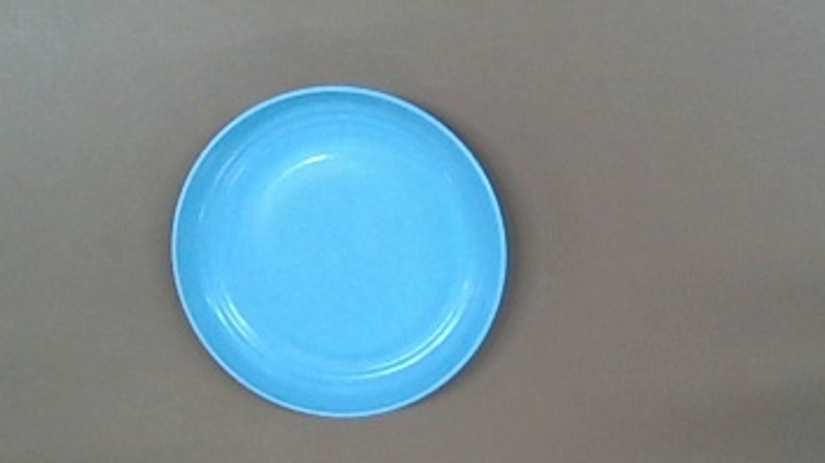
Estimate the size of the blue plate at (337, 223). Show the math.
Actual size ~ 20.0 cm
Opposite edges: (174, 251), (505, 251)
Size in the image = 505 - 174 = 331 px
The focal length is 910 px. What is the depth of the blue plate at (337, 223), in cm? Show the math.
Distance = focal length * actual size / size in the image = 910 * 20.0 / 331 = 55.0 cm
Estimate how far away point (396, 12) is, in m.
0.535
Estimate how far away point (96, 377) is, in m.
0.583
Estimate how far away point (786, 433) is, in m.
0.581
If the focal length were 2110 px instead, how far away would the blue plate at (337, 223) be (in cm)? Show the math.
Distance = focal length * actual size / size in the image = 2110 * 20.0 / 331 = 127.5 cm
